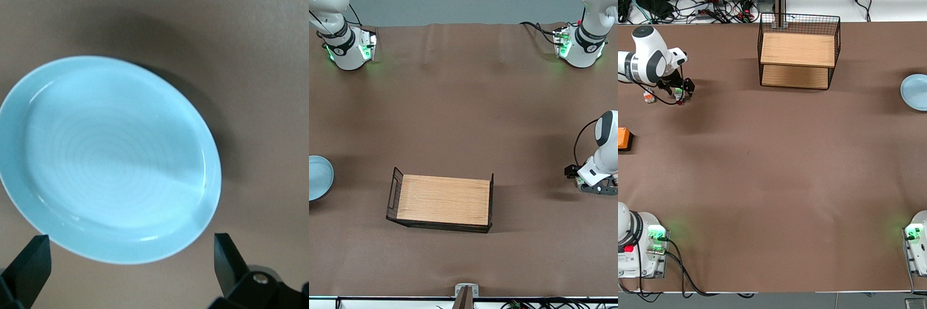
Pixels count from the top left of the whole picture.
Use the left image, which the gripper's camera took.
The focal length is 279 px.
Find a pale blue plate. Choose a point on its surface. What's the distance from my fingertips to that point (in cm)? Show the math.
Where the fingertips would meet: at (132, 239), depth: about 16.4 cm
Pale blue plate: at (107, 158), depth: about 23.0 cm
Ahead = object depth - fingertip depth = 23.0 - 16.4 = 6.6 cm
Right of the fingertips: about -2.5 cm
Down from the fingertips: about -4.3 cm
Distance = sqrt(ahead^2 + right^2 + down^2) = sqrt(6.6^2 + (-2.5)^2 + (-4.3)^2) = 8.3 cm
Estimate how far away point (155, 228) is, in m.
0.25
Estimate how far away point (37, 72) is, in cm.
20.1
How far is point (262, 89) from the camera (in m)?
0.19
